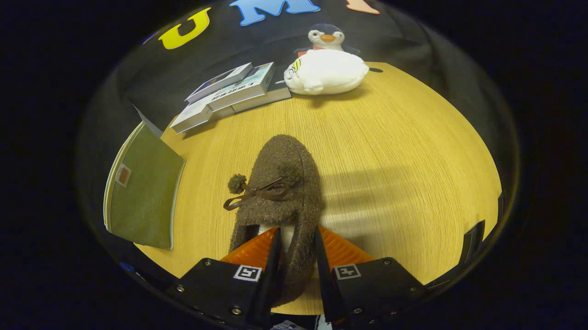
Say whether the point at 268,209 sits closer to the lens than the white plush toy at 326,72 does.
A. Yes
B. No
A
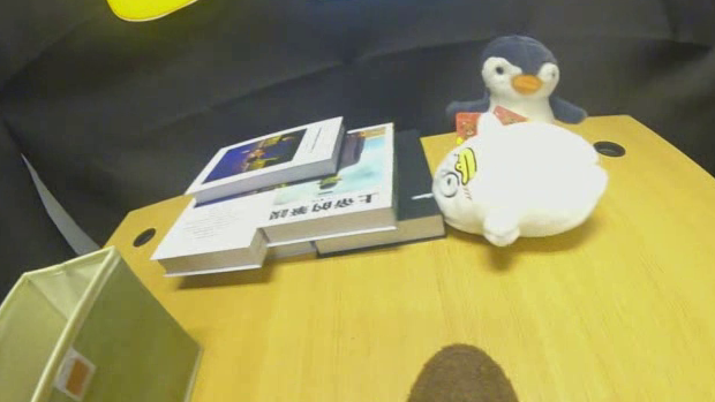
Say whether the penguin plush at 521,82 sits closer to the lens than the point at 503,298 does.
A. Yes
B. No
B
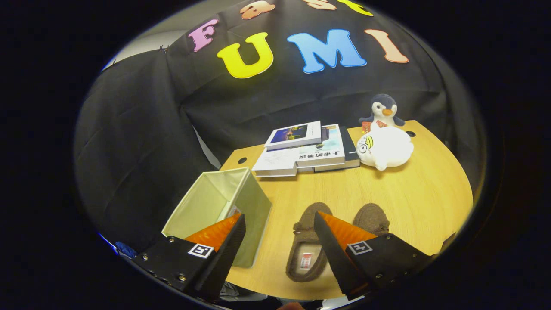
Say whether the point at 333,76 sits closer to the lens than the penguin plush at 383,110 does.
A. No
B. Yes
A
